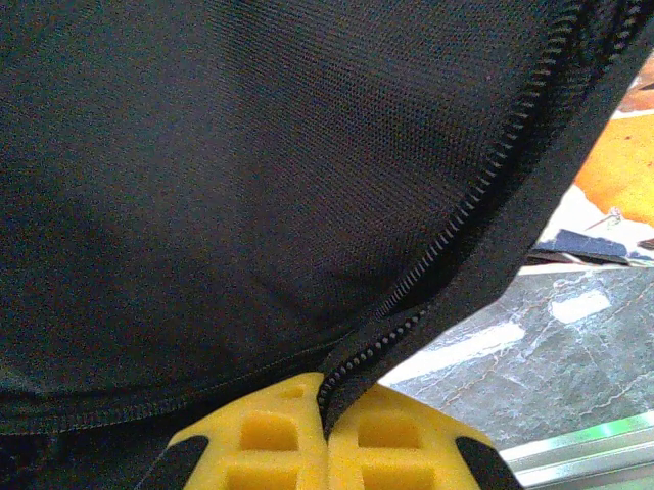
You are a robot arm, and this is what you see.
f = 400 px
Depth to the point at (188, 139), please. In m, please.
=> 0.146
Guess how far the point at (287, 203) is from the lens. In m, please.
=> 0.128
Give the depth of the point at (528, 458) relative to the camera. In m, please.
=> 0.204
Is the point at (540, 371) less than 0.3 m out from the lens? (Y/N)
=> Y
